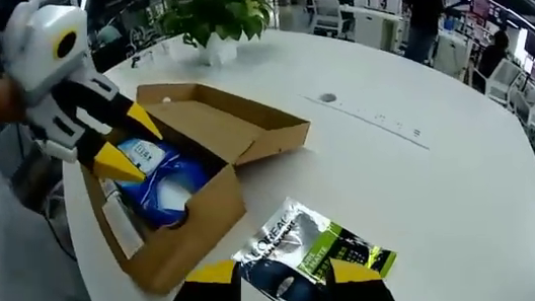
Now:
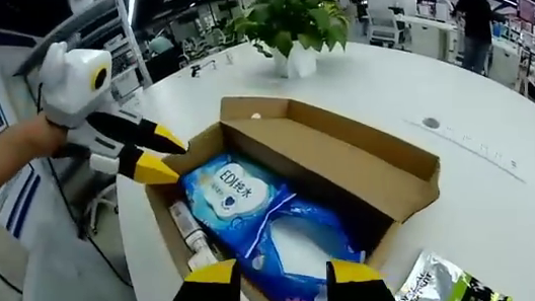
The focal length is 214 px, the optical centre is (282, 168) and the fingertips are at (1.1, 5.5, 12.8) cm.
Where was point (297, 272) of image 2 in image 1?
[168, 207]
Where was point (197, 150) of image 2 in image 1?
[119, 131]
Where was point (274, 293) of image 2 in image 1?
[154, 225]
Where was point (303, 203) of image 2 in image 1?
[183, 161]
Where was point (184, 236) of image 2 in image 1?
[106, 196]
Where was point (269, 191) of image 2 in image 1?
[163, 155]
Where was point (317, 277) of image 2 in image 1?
[179, 209]
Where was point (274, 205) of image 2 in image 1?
[162, 164]
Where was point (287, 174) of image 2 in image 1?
[174, 141]
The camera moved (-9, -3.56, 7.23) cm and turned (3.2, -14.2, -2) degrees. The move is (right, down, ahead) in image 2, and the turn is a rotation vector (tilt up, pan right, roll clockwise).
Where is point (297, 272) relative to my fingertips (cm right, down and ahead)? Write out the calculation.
Same point in image 1: (168, 207)
Lens distortion: too large to triangulate
Depth: about 17.2 cm
Right of the camera: about 1.3 cm
Down from the camera: about 9.1 cm
Offset = (right, down, depth) - fingertips = (1.3, 9.1, 17.2) - (1.1, 5.5, 12.8) = (0.2, 3.6, 4.4) cm
Between the fingers? no
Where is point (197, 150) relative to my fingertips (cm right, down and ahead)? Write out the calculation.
Same point in image 1: (119, 131)
Lens distortion: too large to triangulate
Depth: about 31.6 cm
Right of the camera: about -13.4 cm
Down from the camera: about -2.9 cm
Offset = (right, down, depth) - fingertips = (-13.4, -2.9, 31.6) - (1.1, 5.5, 12.8) = (-14.5, -8.4, 18.8) cm
Between the fingers? no
